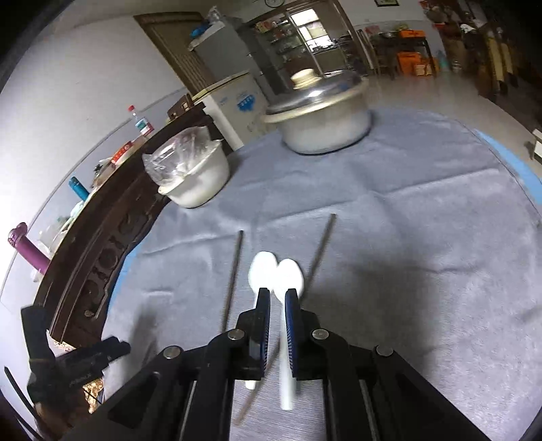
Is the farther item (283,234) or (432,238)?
(283,234)

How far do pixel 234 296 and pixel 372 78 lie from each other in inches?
163.05

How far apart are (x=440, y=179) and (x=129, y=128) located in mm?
2042

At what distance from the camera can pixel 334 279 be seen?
19.0 cm

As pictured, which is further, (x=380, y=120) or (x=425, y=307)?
(x=380, y=120)

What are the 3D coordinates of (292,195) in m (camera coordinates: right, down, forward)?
(0.026, -0.066, 0.305)

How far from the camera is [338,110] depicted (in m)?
0.263

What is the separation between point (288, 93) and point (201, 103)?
633mm

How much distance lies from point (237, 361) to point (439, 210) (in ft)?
0.755

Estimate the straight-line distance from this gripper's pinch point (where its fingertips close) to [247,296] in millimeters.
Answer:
105

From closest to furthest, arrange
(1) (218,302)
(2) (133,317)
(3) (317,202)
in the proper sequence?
(1) (218,302)
(3) (317,202)
(2) (133,317)

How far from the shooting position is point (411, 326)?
0.419 ft

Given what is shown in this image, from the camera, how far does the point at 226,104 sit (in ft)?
4.814

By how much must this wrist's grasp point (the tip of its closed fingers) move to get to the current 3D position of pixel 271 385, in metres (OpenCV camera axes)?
(-0.004, 0.091, 0.021)

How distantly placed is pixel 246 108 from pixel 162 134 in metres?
1.474

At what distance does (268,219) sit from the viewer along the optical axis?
29.4 centimetres

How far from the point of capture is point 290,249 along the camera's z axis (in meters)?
0.240

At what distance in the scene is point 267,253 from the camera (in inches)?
9.82

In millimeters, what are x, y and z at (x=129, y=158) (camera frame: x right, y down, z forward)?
(-439, -244, 481)

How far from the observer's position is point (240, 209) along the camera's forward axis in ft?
1.145

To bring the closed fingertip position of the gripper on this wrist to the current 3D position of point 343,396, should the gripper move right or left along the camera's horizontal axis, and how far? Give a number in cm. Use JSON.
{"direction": "right", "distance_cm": 1.8}

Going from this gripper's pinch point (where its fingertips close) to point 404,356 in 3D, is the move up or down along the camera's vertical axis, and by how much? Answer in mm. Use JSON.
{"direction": "down", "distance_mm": 51}

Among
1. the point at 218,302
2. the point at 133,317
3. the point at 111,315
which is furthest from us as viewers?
the point at 111,315

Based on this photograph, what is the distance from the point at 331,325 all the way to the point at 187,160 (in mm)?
380

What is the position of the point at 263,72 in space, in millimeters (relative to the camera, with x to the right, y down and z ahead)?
(-152, -2157, 2062)

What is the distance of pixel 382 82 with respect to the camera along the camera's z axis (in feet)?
7.493

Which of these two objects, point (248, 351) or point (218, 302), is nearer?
point (248, 351)
